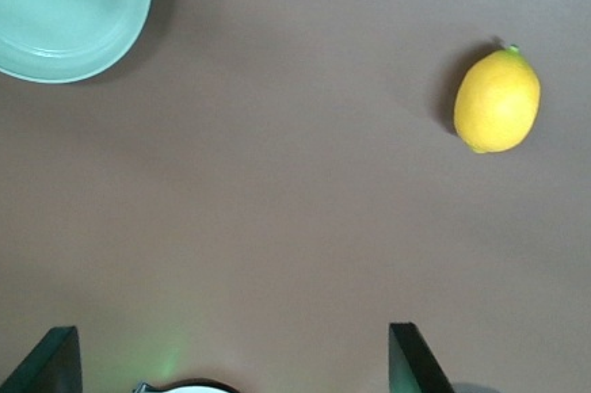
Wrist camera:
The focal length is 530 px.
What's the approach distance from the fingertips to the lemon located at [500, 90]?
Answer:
254 mm
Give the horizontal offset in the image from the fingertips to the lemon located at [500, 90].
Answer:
right by 194 mm
